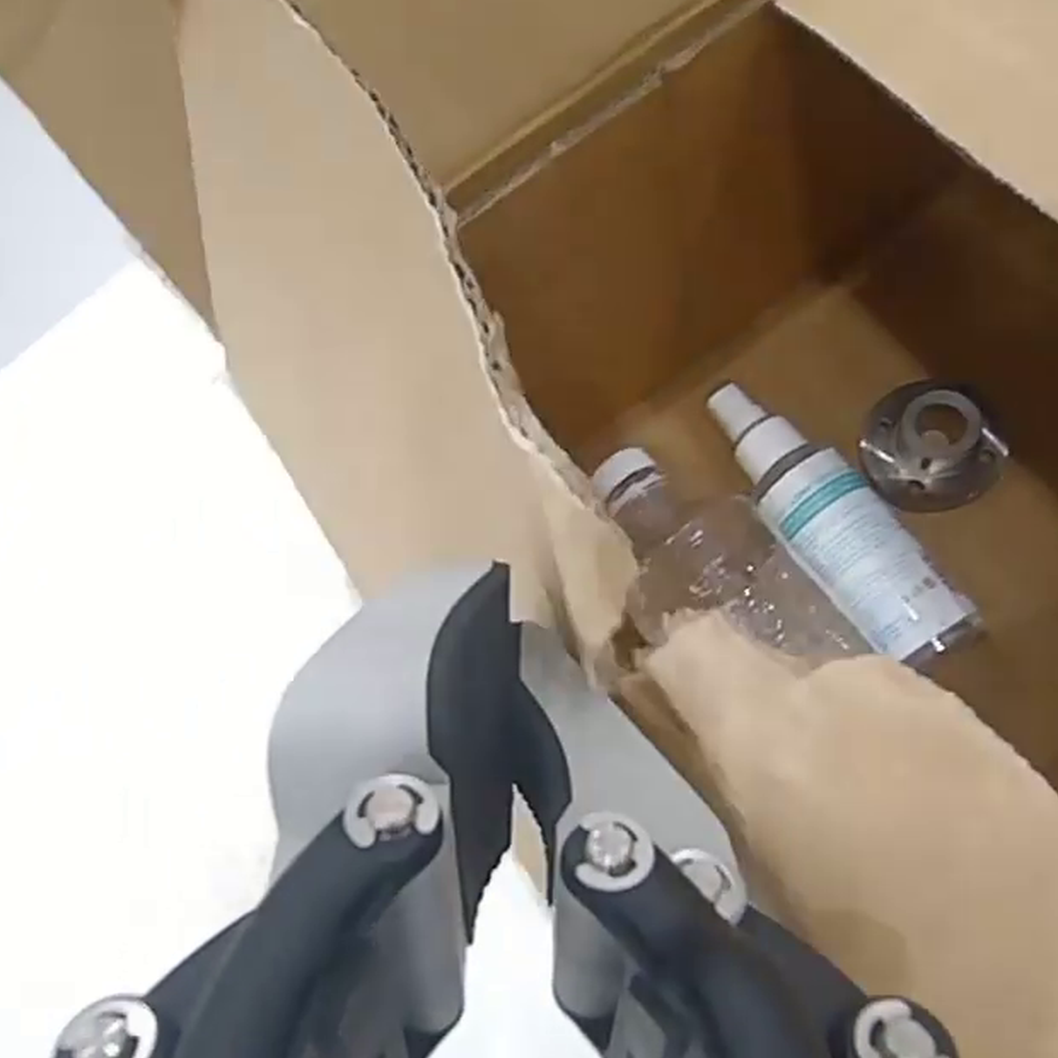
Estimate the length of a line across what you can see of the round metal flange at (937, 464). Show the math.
True span ≈ 5.5 cm
Opposite edges: (890, 393), (965, 506)
Apparent span = √((965 − 890)² + (506 − 393)²) = 136 px
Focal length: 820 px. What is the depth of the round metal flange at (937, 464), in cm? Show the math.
Depth = focal length × true span ÷ apparent span = 820 × 5.5 ÷ 136 = 33.2 cm
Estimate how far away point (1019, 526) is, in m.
0.320
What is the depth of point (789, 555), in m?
0.293
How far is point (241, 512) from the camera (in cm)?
42.4
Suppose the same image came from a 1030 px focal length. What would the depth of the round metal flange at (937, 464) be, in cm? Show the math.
Depth = focal length × true span ÷ apparent span = 1030 × 5.5 ÷ 136 = 41.7 cm
